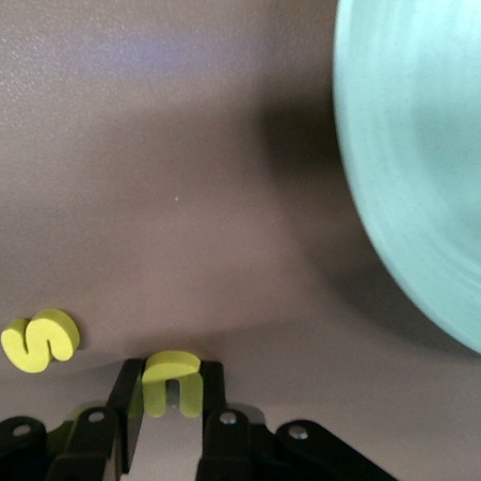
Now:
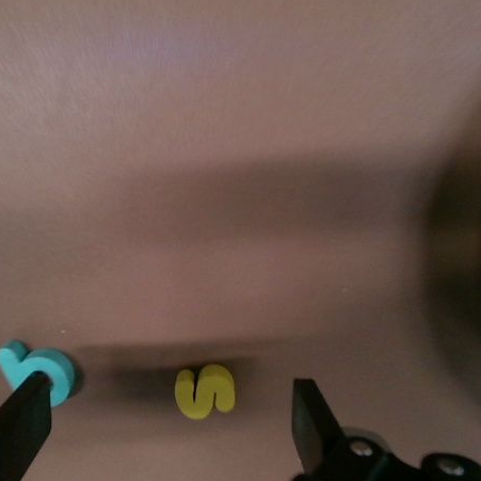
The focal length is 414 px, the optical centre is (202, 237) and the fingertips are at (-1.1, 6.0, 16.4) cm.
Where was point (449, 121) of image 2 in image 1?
out of view
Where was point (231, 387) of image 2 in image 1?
[64, 331]
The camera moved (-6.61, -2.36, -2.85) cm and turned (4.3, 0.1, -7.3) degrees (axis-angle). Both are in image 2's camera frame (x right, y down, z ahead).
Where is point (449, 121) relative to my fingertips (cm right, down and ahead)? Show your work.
Same point in image 1: out of view, so can't triangulate
Depth by eye ≈ 14.8 cm
Right of the camera ≈ 9.0 cm
Down from the camera ≈ -4.2 cm
Offset = (right, down, depth) - fingertips = (9.0, -4.2, 14.8) - (-1.1, 6.0, 16.4) = (10.1, -10.2, -1.6) cm
Is that point where the fingertips would close? no
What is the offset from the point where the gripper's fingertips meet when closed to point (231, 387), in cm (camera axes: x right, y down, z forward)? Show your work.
Same point in image 1: (64, 331)
Lens distortion: small
With the camera's turn undone = (64, 331) rotated by (-4.3, -0.1, 7.3) degrees = (48, 345)
Parallax in x = 48 - 231 = -183 px
Pixels from centre = 48 - 202 = -154 px
Depth = (focal length · move right - pixels from centre · move ahead) / parallax = (414 · (-6.61) - (-154) · (-2.85)) / (-183) = (-2736.54 - 438.9) / (-183) = -3175.44 / (-183) = 17.4 cm
Right of the camera = (x - centre x) · depth / focal length = (231 - 202) · 17.4 / 414 = 1.2 cm
Down from the camera = (y - centre y) · depth / focal length = (387 - 237) · 17.4 / 414 = 6.3 cm
Offset = (right, down, depth) - fingertips = (1.2, 6.3, 17.4) - (-1.1, 6.0, 16.4) = (2.3, 0.3, 1.0) cm
Is that point where the fingertips would close? maybe
